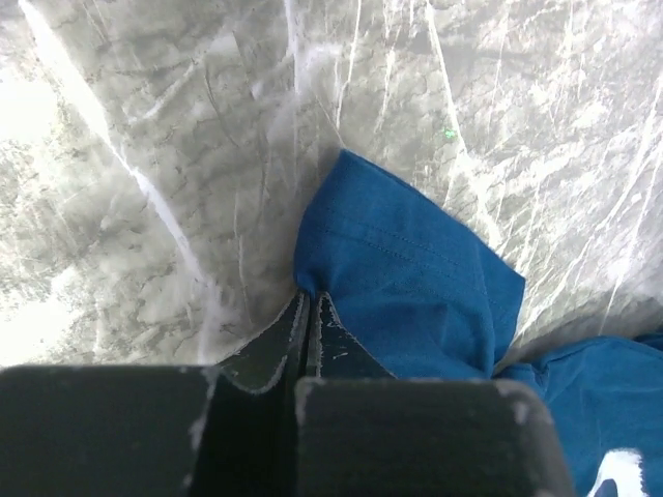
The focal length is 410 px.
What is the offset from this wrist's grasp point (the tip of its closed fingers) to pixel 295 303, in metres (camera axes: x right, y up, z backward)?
(-0.005, 0.001, 0.023)

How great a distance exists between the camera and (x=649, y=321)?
29.5 cm

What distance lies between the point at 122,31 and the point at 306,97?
0.172 ft

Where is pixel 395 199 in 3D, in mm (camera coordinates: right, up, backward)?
(24, 19, -151)

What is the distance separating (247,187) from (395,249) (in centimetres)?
6.1

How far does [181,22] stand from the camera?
0.106 m

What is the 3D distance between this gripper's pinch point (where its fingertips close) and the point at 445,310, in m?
0.062

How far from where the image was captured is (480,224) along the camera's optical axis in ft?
0.595

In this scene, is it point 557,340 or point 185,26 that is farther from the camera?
point 557,340

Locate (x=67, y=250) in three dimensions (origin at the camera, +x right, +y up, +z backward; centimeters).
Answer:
(-7.4, 0.0, -11.3)

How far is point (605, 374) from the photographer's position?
0.866 feet

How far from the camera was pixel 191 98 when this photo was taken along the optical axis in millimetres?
113

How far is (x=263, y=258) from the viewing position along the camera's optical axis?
14.0 cm

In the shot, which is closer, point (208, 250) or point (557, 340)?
point (208, 250)

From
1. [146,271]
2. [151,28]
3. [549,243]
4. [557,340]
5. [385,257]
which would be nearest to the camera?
[151,28]

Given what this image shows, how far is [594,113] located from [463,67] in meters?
0.085

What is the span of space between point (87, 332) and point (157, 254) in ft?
0.106

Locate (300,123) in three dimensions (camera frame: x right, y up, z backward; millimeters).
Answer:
(-9, 41, -129)

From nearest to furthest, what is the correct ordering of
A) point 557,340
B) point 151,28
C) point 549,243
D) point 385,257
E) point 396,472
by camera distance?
1. point 396,472
2. point 151,28
3. point 385,257
4. point 549,243
5. point 557,340

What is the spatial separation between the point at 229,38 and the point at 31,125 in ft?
0.181

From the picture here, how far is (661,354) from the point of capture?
0.265m

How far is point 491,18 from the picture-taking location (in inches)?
5.75

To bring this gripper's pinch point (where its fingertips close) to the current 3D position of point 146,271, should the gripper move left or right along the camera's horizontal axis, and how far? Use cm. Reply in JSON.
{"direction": "left", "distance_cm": 5.1}

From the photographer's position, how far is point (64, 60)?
98mm

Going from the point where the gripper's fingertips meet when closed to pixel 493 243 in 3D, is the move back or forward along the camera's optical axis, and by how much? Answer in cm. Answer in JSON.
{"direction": "forward", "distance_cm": 4.0}

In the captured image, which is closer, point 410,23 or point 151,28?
point 151,28

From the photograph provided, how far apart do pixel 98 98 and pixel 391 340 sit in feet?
0.418
